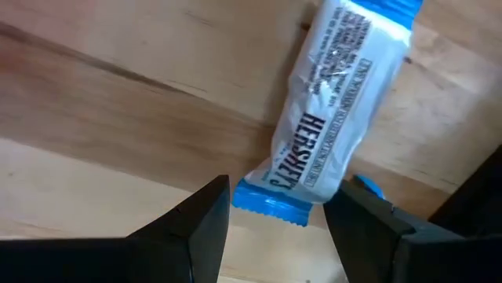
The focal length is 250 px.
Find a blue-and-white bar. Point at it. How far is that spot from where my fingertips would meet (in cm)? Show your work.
Where the fingertips would meet: at (280, 185), depth ≈ 10.9 cm
Blue-and-white bar: at (333, 102), depth ≈ 7.7 cm
Forward = object depth - fingertip depth = 7.7 - 10.9 = -3.2 cm
Right of the fingertips ≈ 1.3 cm
Down from the fingertips ≈ -3.0 cm
Straight-line distance = √(forward² + right² + down²) = √((-3.2)² + 1.3² + (-3.0)²) = 4.6 cm
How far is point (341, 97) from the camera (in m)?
0.077
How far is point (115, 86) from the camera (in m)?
0.090
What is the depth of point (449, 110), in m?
0.102
